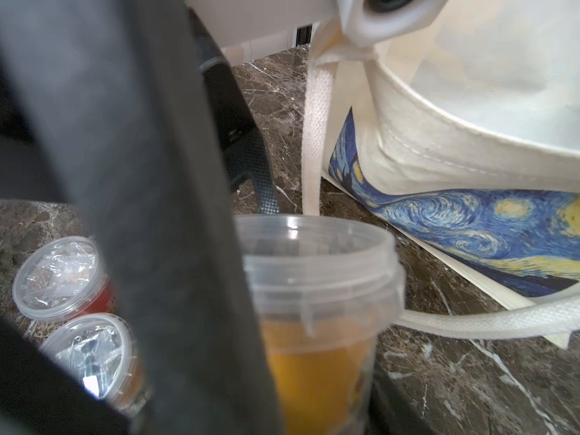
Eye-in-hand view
### Is the camera more than 43 cm away from the surface at (90,327)? Return a boolean.
False

### Which is closer to the camera if you compare the surface at (490,156) and the surface at (59,215)?
The surface at (490,156)

### Please tell me the depth of the surface at (351,141) as seen from the camera. In cm, please. A rough figure will do.
21 cm

